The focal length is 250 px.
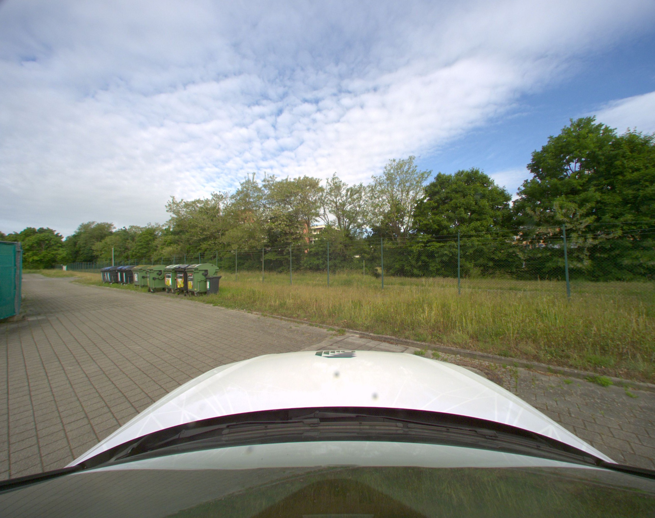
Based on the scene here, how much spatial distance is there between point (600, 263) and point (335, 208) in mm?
22715

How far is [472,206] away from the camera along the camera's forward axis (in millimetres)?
19578

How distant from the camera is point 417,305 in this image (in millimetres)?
6259

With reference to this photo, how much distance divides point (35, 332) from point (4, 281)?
1.68 metres

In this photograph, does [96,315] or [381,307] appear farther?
[96,315]

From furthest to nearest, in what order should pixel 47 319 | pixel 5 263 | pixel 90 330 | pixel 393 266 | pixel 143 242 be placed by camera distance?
pixel 143 242
pixel 393 266
pixel 47 319
pixel 5 263
pixel 90 330

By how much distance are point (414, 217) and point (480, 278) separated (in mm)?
7709

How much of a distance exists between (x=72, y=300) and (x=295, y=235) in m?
21.3

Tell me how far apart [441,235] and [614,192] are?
10.4 meters

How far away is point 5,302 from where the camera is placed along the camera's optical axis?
5856 millimetres

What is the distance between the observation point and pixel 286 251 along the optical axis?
1269 inches

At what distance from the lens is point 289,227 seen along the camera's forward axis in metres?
30.4

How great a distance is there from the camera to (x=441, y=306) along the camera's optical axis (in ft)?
19.4

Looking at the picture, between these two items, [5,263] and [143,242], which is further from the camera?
[143,242]

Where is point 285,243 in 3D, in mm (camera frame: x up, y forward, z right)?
(1866, 33540, -6367)

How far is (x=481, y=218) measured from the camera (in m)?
19.4

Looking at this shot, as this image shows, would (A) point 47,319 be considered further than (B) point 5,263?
Yes

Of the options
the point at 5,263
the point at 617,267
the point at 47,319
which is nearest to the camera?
the point at 5,263

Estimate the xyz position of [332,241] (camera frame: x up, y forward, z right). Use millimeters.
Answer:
(1829, 28895, 111)

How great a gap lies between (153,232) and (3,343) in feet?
237

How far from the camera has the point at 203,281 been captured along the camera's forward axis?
34.1 ft

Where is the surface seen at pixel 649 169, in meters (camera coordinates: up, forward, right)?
(5.05, 14.28, 18.48)

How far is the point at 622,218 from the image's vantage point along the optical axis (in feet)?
45.1
